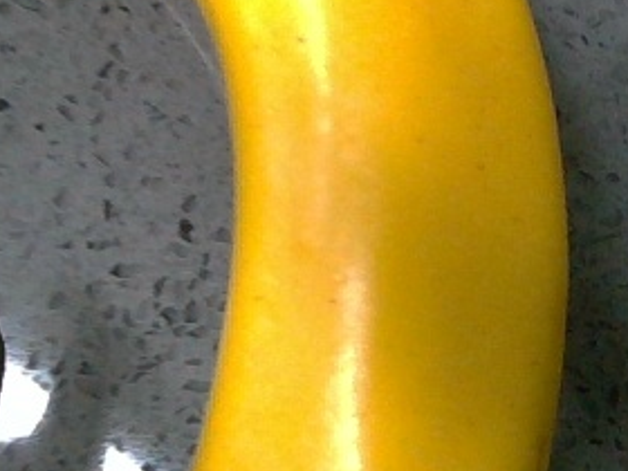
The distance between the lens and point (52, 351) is 12.1 centimetres.
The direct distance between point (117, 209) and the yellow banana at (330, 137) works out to 4.4 centimetres.
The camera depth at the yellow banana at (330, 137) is 9.1 centimetres.
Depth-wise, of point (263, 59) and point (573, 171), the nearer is point (263, 59).
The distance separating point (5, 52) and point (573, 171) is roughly 8.4 centimetres.
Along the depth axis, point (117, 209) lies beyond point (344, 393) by 3.5 centimetres.
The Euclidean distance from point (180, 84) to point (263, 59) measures 3.5 centimetres.
